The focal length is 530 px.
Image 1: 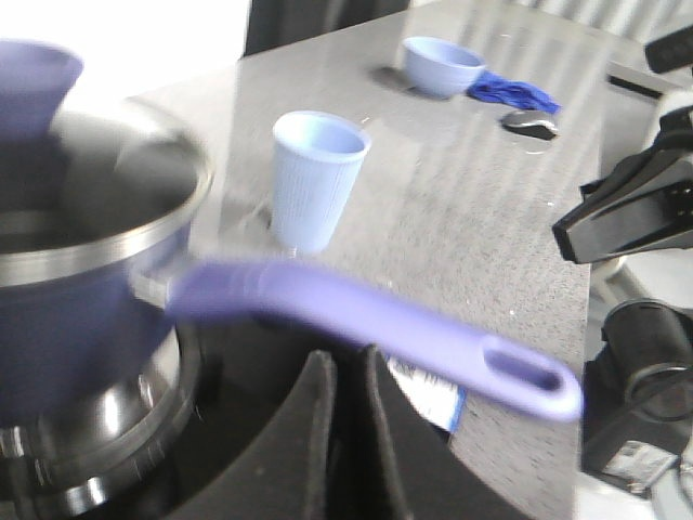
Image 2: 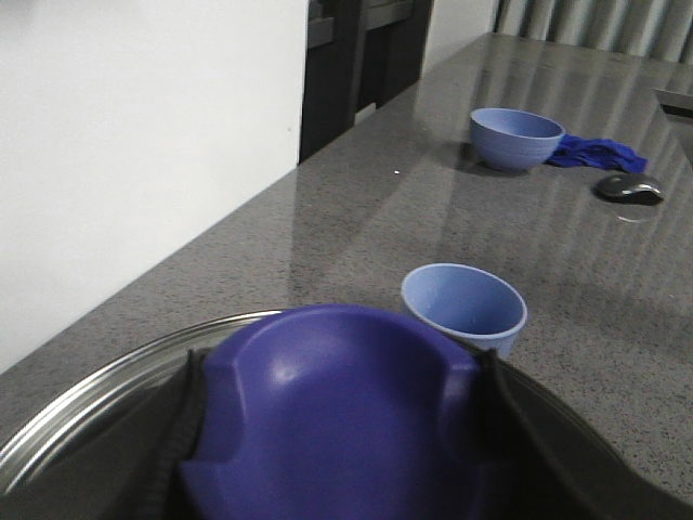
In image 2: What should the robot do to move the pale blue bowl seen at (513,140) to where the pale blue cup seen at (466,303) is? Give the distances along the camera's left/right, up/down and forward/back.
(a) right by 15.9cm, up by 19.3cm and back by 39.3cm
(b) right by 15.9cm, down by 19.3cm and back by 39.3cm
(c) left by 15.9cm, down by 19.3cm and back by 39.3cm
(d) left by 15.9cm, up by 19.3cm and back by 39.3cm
(c) left by 15.9cm, down by 19.3cm and back by 39.3cm
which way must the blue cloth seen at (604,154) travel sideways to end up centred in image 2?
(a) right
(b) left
(b) left
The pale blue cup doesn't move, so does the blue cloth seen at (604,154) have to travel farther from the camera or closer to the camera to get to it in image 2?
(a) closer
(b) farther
(a) closer
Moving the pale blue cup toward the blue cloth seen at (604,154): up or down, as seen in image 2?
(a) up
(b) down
(a) up
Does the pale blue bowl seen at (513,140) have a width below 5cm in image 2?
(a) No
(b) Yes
(a) No
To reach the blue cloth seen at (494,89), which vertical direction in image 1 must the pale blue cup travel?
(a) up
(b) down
(a) up
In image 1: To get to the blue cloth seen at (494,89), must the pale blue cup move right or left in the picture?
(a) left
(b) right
(b) right
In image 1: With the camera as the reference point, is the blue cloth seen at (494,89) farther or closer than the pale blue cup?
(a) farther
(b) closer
(a) farther
